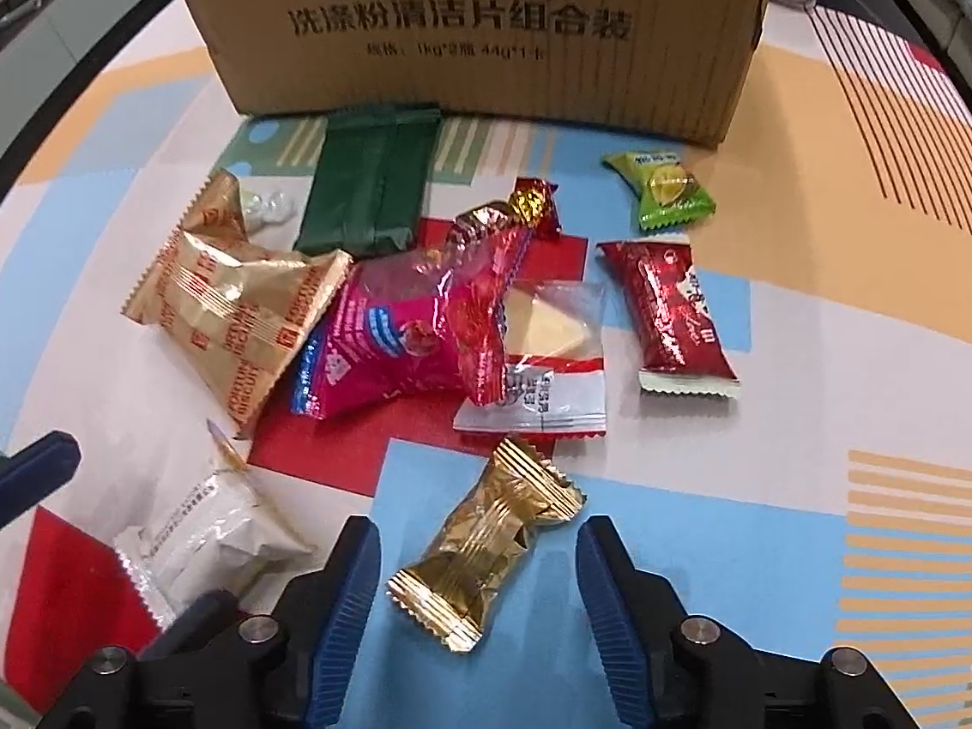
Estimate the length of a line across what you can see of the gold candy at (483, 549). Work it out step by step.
Physical size ≈ 5.5 cm
Edge pixels: (421, 627), (551, 465)
Size in the image = sqrt((551 - 421)^2 + (627 - 465)^2) = 208 px
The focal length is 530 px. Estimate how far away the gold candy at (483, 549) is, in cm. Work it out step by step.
Distance from the camera = focal length * physical size / size in the image = 530 * 5.5 / 208 = 14.0 cm
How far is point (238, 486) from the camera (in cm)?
12.9
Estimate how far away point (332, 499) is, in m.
0.15
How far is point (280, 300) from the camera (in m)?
0.15
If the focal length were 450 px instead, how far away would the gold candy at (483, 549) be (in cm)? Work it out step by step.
Distance from the camera = focal length * physical size / size in the image = 450 * 5.5 / 208 = 11.9 cm
